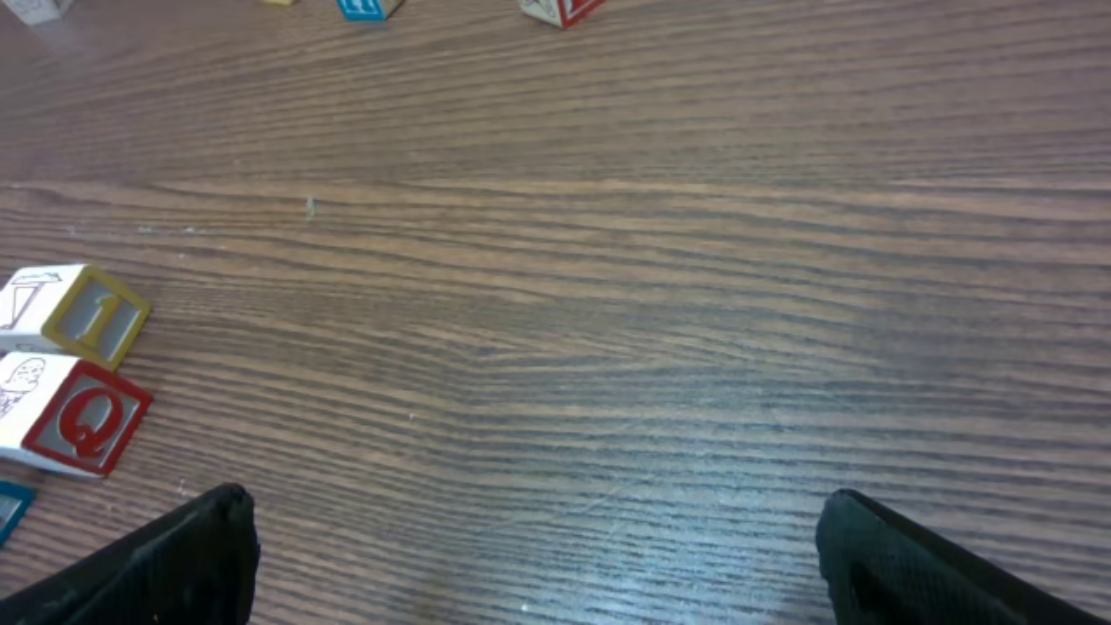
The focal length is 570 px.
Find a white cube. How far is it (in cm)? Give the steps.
Position in the image: (72, 407)
Opposite edges: (59, 471), (79, 360)
Apparent size = sqrt((79 - 59)^2 + (471 - 360)^2) = 113 px
True size: about 3.4 cm
Depth = focal length * true size / apparent size = 570 * 3.4 / 113 = 17.2 cm
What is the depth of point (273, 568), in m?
0.152
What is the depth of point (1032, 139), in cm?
17.6
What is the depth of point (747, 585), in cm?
12.7
